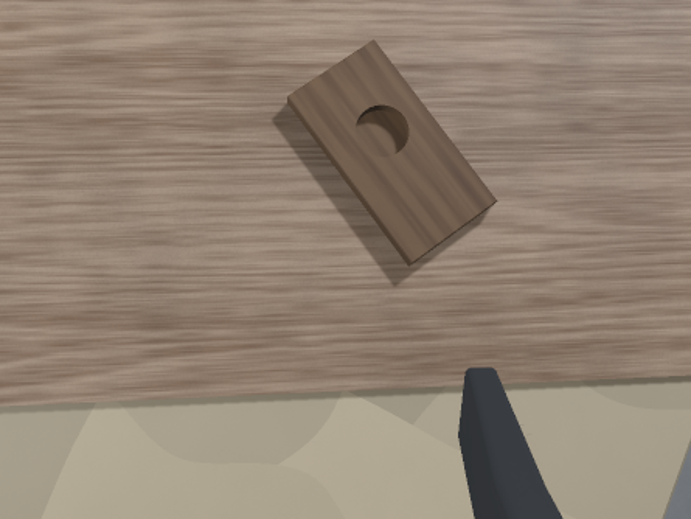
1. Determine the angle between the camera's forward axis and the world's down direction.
Roughly 10°
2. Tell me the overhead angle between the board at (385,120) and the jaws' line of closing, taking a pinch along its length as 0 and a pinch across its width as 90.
Roughly 53°
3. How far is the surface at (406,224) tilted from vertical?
Roughly 90°
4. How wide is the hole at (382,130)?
Roughly 0.022 m
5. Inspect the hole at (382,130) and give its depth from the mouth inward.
Roughly 0.006 m
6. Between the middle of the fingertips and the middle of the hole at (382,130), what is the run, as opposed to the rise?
Roughly 0.113 m
